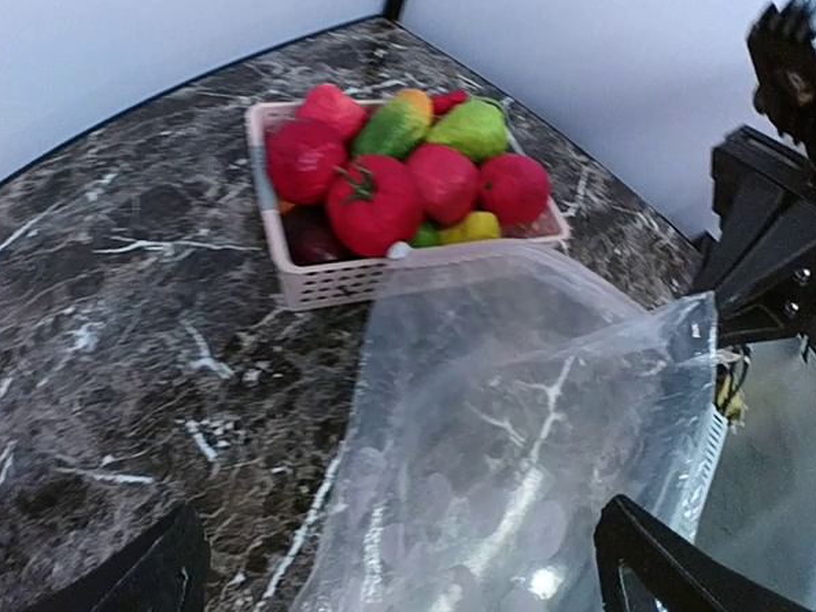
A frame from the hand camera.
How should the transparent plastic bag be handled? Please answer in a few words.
Gently, to avoid tearing it.
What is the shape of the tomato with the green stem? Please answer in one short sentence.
The tomato is round.
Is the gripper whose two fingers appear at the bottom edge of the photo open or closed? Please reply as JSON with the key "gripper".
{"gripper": "open"}
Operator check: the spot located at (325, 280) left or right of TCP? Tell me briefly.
Easy: left.
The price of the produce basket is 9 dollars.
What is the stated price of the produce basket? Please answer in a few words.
9 dollars
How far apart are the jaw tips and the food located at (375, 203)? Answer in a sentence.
The fingertips are 28.0 cm from the food located at (375, 203).
